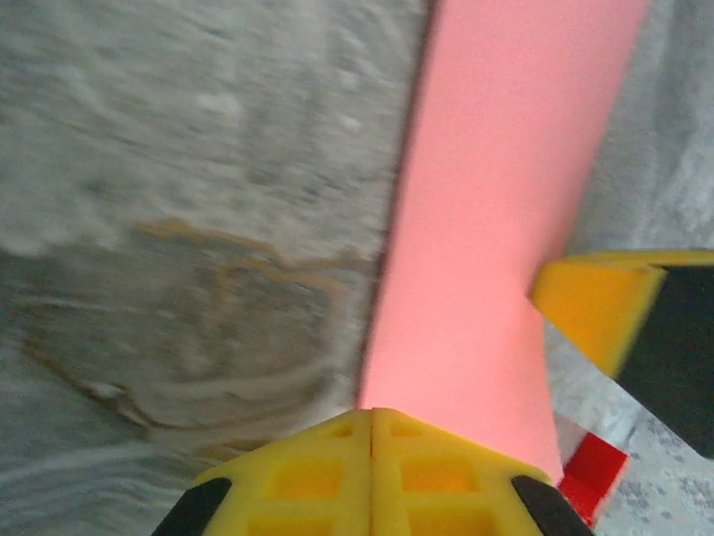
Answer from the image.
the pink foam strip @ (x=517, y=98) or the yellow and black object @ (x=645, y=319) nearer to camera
Of the pink foam strip @ (x=517, y=98) and the yellow and black object @ (x=645, y=319), nearest the camera position is the pink foam strip.
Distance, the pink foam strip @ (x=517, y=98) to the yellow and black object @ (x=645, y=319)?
The distance of the pink foam strip @ (x=517, y=98) from the yellow and black object @ (x=645, y=319) is about 73 millimetres.
